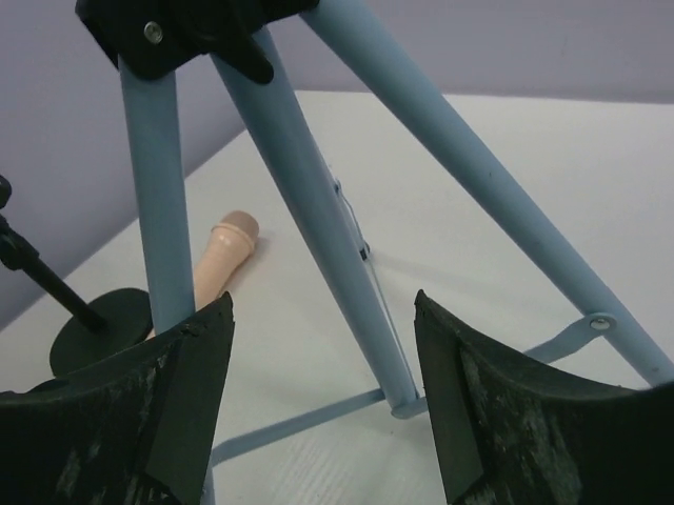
| camera range to the beige-pink microphone at (223, 258) | 43cm. |
| the spot at (481, 298) distance from viewpoint | 35cm. |
| est. distance the spot at (303, 401) to the spot at (494, 390) | 27cm. |
| further back: the spot at (5, 346) or the spot at (494, 390) | The spot at (5, 346). |
| the spot at (303, 401) depth | 32cm. |
